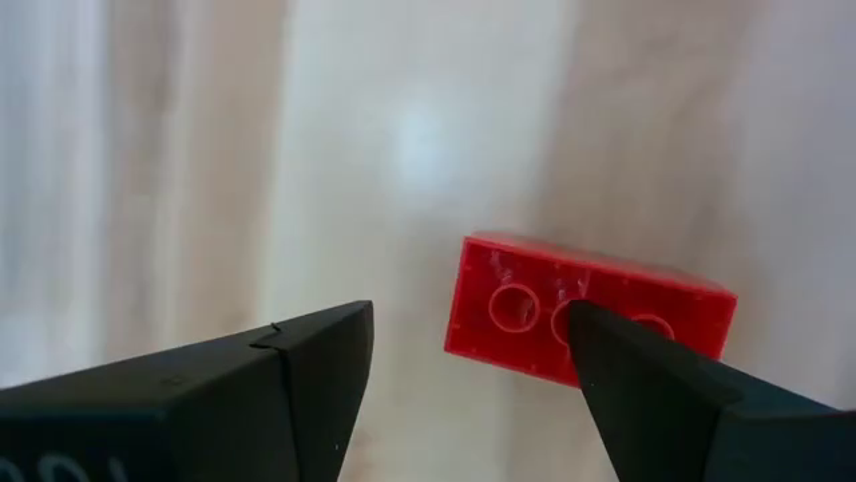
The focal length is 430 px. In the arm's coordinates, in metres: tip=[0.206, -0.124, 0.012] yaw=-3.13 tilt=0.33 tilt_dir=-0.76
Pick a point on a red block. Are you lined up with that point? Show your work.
Red block: pixel (524, 276)
Spot straight below the gripper: (478, 310)
Gap right in the image ≈ 0.012 m
Gap up in the image ≈ 0.010 m
Image right, in the arm's axes = (cos(yaw), sin(yaw)) = (cos(-3.13), sin(-3.13)) = (-1.000, -0.012)
Image up, in the arm's axes = (-sin(yaw), cos(yaw)) = (0.012, -1.000)
Move = gap right × image right + gap up × image up = 0.012 × (-1.000, -0.012) + 0.010 × (0.012, -1.000) = (-0.012, -0.010) m
Target = tip + move = (0.206, -0.124) + (-0.012, -0.010) = (0.194, -0.134) m
Distance to move = √((-0.012)² + (-0.010)²) = 0.016 m
Lined up (within 0.02 m)? 0.016 < 0.02, so yes
